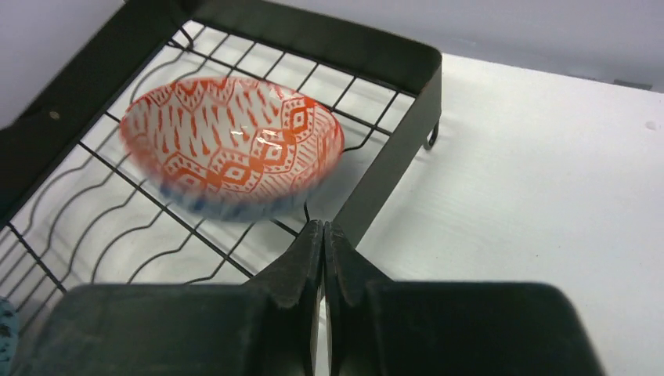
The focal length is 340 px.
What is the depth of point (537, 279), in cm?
19.0
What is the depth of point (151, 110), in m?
0.183
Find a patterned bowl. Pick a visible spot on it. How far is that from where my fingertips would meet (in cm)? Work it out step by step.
Where the fingertips would meet: pixel (322, 229), depth ~ 14.9 cm
Patterned bowl: pixel (233, 141), depth ~ 20.1 cm
Forward = object depth - fingertip depth = 20.1 - 14.9 = 5.2 cm
Right of the fingertips ~ -5.4 cm
Down from the fingertips ~ -4.5 cm
Total distance = sqrt(forward**2 + right**2 + down**2) = sqrt(5.2**2 + (-5.4)**2 + (-4.5)**2) = 8.7 cm
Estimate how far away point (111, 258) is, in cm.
25.5
